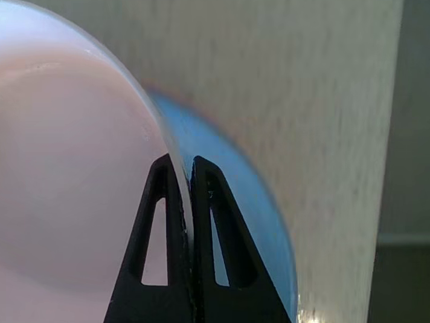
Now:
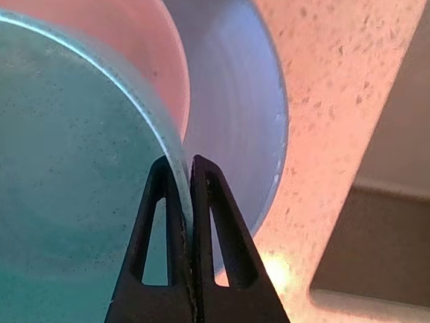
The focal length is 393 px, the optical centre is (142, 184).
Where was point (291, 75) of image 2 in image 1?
[281, 181]
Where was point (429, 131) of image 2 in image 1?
out of view
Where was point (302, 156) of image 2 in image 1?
[313, 255]
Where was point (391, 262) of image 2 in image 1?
out of view
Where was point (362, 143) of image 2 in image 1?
[371, 231]
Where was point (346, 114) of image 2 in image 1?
[346, 206]
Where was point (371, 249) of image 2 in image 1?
[413, 319]
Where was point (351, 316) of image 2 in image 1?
out of view
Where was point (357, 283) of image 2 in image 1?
out of view
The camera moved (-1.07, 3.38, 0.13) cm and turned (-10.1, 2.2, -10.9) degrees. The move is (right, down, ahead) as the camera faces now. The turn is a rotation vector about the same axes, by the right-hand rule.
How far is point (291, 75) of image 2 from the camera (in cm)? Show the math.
In image 1: (281, 181)
Lens distortion: small
With the camera's turn undone = (281, 181) rotated by (10.1, -2.2, 10.9) degrees = (270, 137)
Shift in y = 137 - 75 = 62 px
Pixels from centre = 137 - 184 = -47 px
Depth = (focal length · move down - pixels from centre · move ahead) / shift = (393 · 3.38 - (-47) · 0.13) / 62 = (1328.34 - (-6.11)) / 62 = 1334.45 / 62 = 21.5 cm
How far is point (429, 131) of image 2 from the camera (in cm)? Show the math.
In image 1: out of view, so can't triangulate
Depth by eye ≈ 43.1 cm
